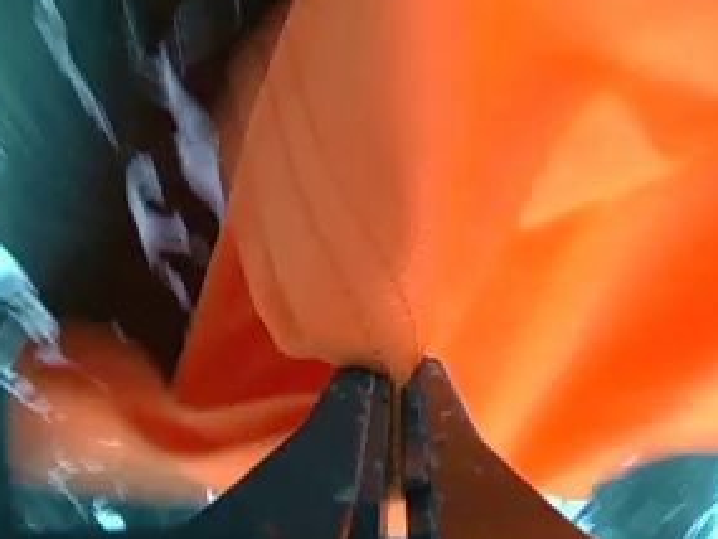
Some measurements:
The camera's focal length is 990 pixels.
The camera sees the point at column 190, row 114 at a depth of 9.7 inches.
Comparing the point at column 54, row 273 with the point at column 709, row 6, the nearer to the camera is the point at column 709, row 6.
Of the point at column 180, row 142 and the point at column 477, row 504, the one in front from the camera's view is the point at column 477, row 504.
For the point at column 102, row 263 versus the point at column 497, row 472, closer to the camera is the point at column 497, row 472.
